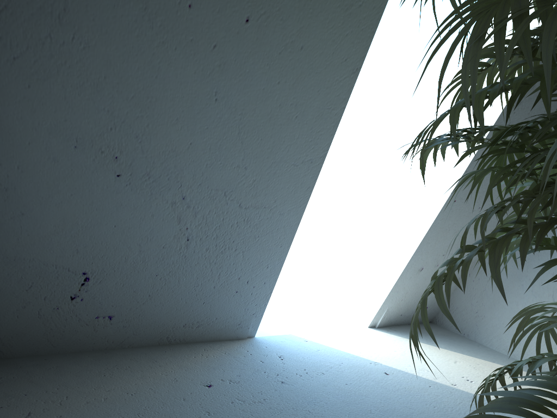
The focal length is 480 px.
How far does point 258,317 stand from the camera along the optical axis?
90.9 inches

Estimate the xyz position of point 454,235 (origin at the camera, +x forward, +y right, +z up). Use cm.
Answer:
(231, 84, -13)

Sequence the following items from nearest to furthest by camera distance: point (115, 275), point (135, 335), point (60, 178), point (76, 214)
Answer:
point (60, 178) < point (76, 214) < point (115, 275) < point (135, 335)

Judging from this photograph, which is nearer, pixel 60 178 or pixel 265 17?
pixel 265 17

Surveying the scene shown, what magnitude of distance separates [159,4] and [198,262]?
1012 mm

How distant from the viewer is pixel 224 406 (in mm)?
1673

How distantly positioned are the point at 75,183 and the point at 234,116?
55 centimetres

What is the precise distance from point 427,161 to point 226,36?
1.25 meters

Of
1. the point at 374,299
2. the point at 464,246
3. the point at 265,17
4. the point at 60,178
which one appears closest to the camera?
the point at 464,246

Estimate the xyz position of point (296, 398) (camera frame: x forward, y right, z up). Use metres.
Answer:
(1.76, 0.07, -0.69)

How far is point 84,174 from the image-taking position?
5.00 feet

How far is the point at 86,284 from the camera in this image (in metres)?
1.85

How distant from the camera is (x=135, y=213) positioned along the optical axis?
5.52 feet

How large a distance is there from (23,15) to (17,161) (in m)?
0.44

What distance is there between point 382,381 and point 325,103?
3.73 ft

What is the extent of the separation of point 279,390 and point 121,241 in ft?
2.65

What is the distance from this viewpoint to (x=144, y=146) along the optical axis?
1.52m

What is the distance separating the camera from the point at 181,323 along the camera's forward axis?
2.18 metres

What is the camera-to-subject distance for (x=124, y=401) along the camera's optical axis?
5.49ft

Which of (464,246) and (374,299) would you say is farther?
(374,299)

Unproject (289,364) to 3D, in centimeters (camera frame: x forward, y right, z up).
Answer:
(209, 5, -67)

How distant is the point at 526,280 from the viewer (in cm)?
224

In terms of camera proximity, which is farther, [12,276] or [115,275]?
[115,275]
